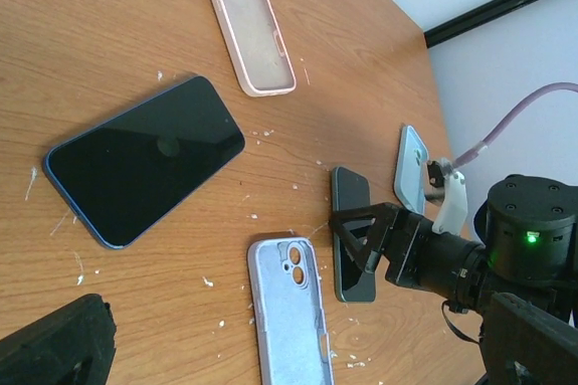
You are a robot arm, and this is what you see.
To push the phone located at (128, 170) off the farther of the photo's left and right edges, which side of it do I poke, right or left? left
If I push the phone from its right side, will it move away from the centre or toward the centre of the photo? away from the centre
